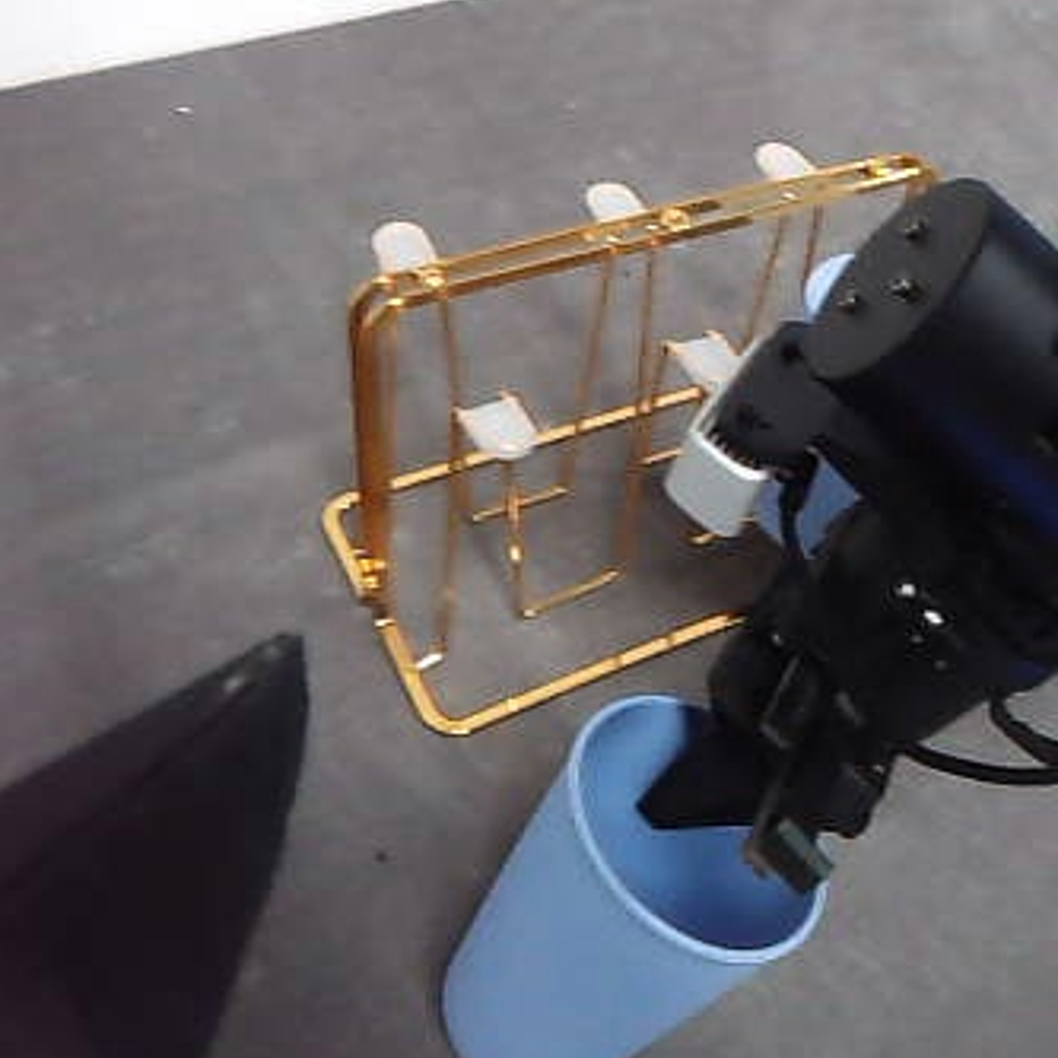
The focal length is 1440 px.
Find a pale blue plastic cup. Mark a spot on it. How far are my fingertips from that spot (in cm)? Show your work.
Where the fingertips would meet: pixel (724, 674), depth ~ 13.3 cm
Pale blue plastic cup: pixel (614, 922), depth ~ 35.9 cm
Ahead = object depth - fingertip depth = 35.9 - 13.3 = 22.6 cm
Right of the fingertips ~ -2.7 cm
Down from the fingertips ~ 10.7 cm
Straight-line distance = sqrt(ahead**2 + right**2 + down**2) = sqrt(22.6**2 + (-2.7)**2 + 10.7**2) = 25.2 cm
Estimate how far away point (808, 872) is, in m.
0.373
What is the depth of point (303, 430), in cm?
64.9
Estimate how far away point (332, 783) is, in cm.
52.6
